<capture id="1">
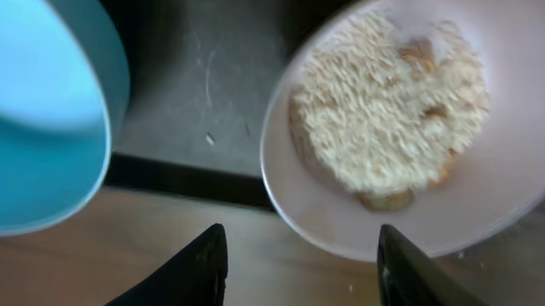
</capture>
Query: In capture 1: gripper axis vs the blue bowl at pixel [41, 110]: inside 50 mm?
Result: no
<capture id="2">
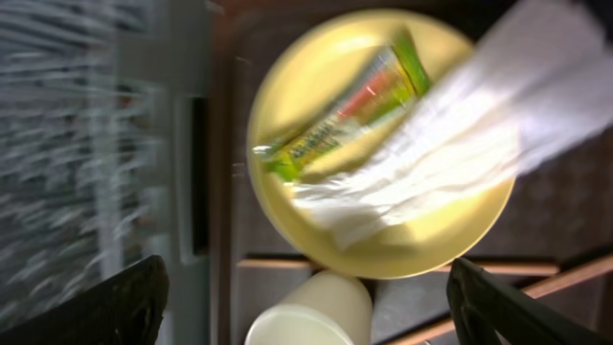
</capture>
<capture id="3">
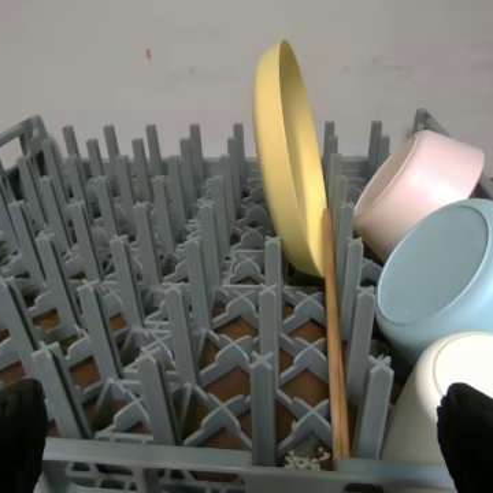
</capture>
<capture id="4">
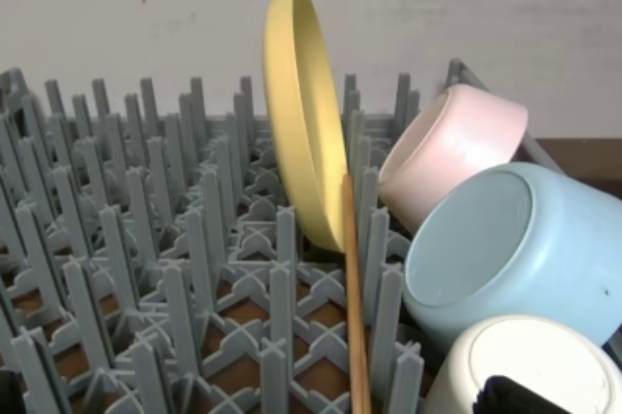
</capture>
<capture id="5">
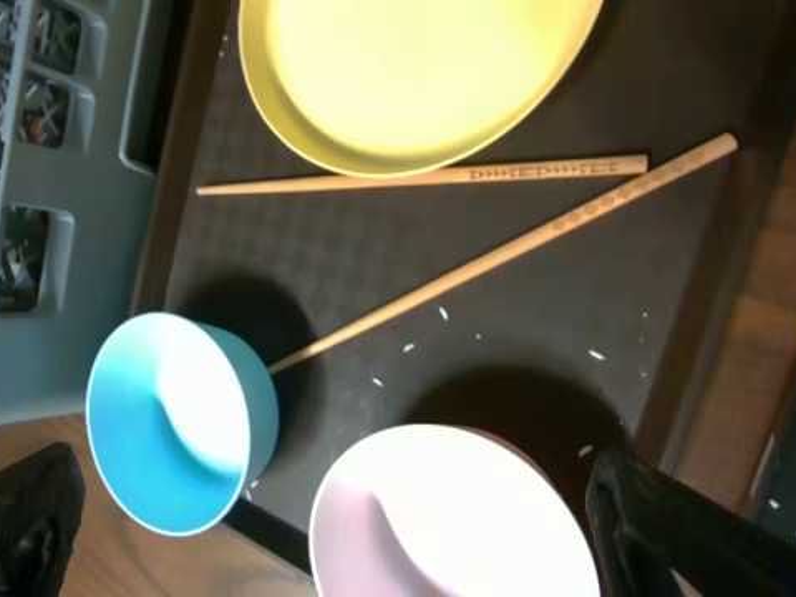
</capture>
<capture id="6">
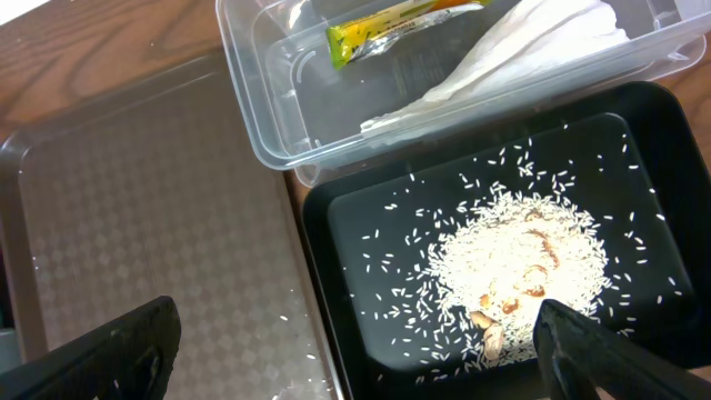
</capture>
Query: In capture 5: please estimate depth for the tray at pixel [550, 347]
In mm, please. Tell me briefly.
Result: I'd say 241 mm.
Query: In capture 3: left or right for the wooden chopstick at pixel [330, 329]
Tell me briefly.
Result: Going by the photo, right.
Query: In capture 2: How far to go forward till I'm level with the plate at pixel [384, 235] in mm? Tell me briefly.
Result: That'd be 133 mm.
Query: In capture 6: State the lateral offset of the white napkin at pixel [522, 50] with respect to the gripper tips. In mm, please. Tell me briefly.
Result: 130 mm to the right.
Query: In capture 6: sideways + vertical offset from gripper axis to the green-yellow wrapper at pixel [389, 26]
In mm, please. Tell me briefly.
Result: Shift it 28 mm to the right and 77 mm up.
